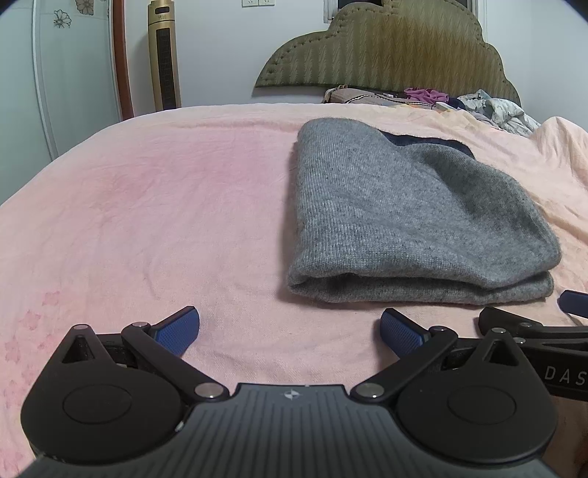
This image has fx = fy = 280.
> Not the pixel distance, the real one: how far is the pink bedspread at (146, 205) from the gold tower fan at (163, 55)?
1227 millimeters
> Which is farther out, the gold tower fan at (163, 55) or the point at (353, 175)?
the gold tower fan at (163, 55)
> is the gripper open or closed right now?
Open
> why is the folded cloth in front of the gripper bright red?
It isn't red, the folded cloth is grey.
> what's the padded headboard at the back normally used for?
It's for leaning back against when sitting up in bed.
